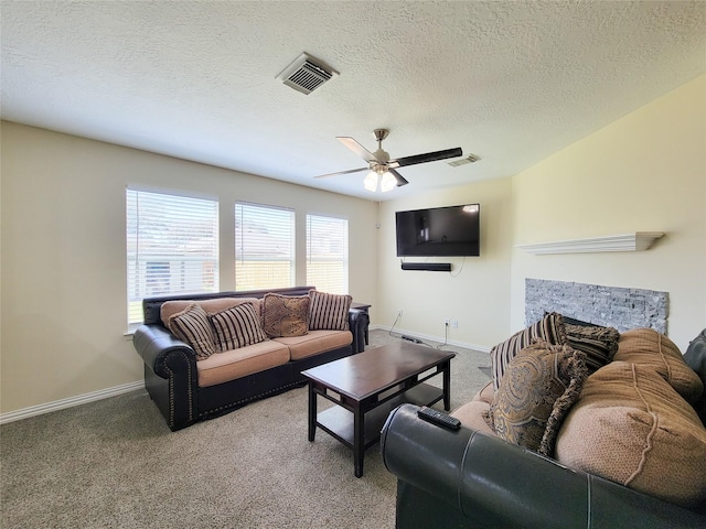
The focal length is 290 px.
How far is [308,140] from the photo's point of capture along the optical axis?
278cm

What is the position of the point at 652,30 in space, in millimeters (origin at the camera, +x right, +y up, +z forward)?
(1488, 1164, 1447)

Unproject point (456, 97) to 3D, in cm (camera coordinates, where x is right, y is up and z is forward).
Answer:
(73, 118, 206)

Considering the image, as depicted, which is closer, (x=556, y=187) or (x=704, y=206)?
(x=704, y=206)

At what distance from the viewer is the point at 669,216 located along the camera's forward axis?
1958 mm

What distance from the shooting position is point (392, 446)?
1.09 meters

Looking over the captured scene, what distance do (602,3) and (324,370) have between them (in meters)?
2.55

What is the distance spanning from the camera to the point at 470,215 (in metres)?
4.19

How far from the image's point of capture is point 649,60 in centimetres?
165

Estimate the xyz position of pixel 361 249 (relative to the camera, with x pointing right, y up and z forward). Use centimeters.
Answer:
(15, 28, 541)

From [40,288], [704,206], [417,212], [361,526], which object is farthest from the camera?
[417,212]

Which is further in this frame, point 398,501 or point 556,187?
point 556,187

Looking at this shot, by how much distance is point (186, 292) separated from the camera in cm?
337

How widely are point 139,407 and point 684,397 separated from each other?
11.9ft

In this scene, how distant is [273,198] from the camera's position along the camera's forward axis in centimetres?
412

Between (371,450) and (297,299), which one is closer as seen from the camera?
(371,450)

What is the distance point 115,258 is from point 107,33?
2.13m

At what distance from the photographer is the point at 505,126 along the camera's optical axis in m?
2.47

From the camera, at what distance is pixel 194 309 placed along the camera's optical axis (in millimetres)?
2811

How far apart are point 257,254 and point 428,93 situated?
2.90 meters

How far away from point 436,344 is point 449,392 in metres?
2.03

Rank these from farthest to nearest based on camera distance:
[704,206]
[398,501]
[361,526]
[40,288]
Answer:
1. [40,288]
2. [704,206]
3. [361,526]
4. [398,501]

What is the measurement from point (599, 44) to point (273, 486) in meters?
3.05
